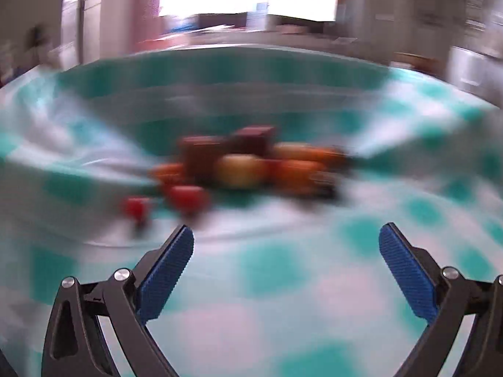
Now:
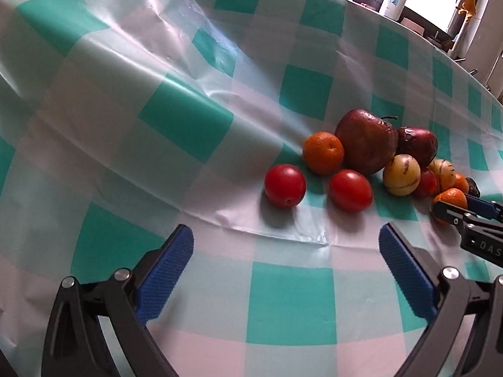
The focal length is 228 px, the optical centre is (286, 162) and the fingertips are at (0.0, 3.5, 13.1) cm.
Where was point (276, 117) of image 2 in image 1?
[135, 165]
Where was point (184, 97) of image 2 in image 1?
[62, 174]
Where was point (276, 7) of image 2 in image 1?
[123, 82]
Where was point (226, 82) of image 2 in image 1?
[96, 153]
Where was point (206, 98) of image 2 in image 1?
[81, 170]
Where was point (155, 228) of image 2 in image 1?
[70, 254]
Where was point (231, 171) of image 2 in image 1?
[105, 211]
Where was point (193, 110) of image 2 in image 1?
[73, 180]
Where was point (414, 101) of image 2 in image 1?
[260, 104]
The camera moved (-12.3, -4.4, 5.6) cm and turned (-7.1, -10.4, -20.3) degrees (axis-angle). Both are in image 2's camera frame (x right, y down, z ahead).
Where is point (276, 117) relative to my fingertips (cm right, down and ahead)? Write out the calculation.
Match in image 1: (135, 165)
Lens distortion: too large to triangulate
Estimated depth ≈ 21.6 cm
Right of the camera = (x - centre x) * depth / focal length = (276 - 286) * 21.6 / 228 = -0.9 cm
Down from the camera = (y - centre y) * depth / focal length = (117 - 162) * 21.6 / 228 = -4.3 cm
From the fingertips = (right, down, depth) - fingertips = (-0.9, -4.3, 21.6) - (0.0, 3.5, 13.1) = (-0.9, -7.8, 8.5) cm
Is that point where the fingertips would close? no
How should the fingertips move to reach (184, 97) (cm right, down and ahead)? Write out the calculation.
Match in image 1: (62, 174)
Lens distortion: too large to triangulate
Estimated depth ≈ 12.2 cm
Right of the camera ≈ -6.1 cm
Down from the camera ≈ -3.9 cm
From the fingertips = (right, down, depth) - fingertips = (-6.1, -3.9, 12.2) - (0.0, 3.5, 13.1) = (-6.1, -7.4, -0.9) cm
Is that point where the fingertips would close? no
